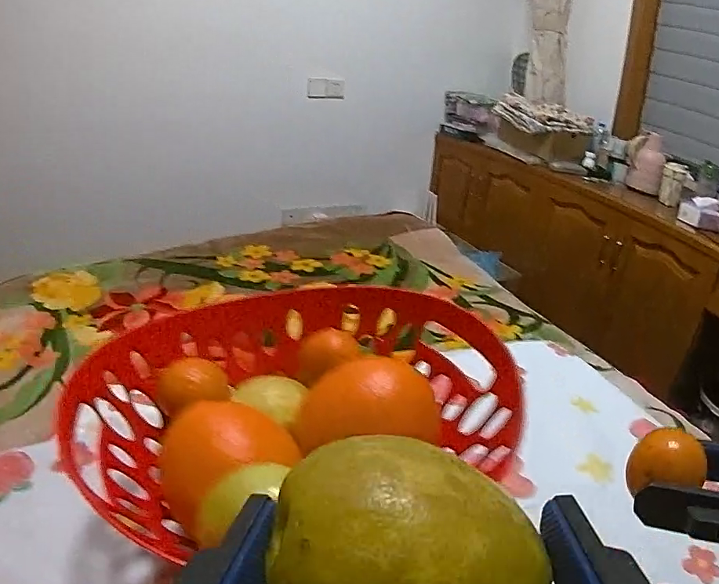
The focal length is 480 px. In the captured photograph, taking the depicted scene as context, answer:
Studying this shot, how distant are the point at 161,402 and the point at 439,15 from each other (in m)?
2.27

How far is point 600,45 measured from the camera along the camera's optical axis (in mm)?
1741

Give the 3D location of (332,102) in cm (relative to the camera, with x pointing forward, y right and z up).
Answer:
(202.9, -13.6, 84.6)

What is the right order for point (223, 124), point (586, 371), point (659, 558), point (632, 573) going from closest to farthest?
point (632, 573)
point (659, 558)
point (586, 371)
point (223, 124)

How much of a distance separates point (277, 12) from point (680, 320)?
187.3 centimetres

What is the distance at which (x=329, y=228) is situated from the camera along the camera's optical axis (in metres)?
1.49

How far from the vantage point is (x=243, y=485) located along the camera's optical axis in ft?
0.55

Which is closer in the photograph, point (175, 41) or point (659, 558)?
point (659, 558)

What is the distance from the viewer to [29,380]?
761 millimetres

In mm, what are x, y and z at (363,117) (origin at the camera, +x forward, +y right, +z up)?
(2125, 2, 809)

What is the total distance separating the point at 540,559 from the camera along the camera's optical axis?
0.09 m

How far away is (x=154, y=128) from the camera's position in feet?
5.80

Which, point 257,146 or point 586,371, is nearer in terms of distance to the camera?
point 586,371

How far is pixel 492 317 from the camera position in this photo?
42.93 inches

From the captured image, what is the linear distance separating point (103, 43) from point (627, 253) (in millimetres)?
2046

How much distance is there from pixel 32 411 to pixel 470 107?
201.1 centimetres

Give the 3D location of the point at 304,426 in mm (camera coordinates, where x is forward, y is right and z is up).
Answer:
(249, -30, -71)

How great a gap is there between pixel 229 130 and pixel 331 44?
56.5 cm

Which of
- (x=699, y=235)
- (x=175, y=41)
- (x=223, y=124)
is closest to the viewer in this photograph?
(x=699, y=235)

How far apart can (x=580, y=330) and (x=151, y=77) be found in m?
1.91

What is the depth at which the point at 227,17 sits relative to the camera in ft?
5.50

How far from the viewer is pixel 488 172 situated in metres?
1.97

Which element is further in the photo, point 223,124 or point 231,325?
point 223,124
